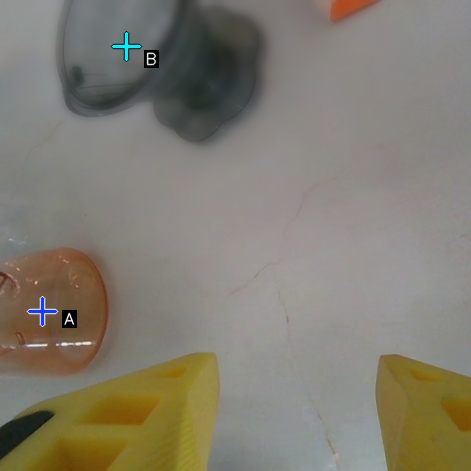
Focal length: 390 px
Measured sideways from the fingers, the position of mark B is 11.1 cm left.
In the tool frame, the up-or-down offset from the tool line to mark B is 6.9 cm up.
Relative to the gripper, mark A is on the left.
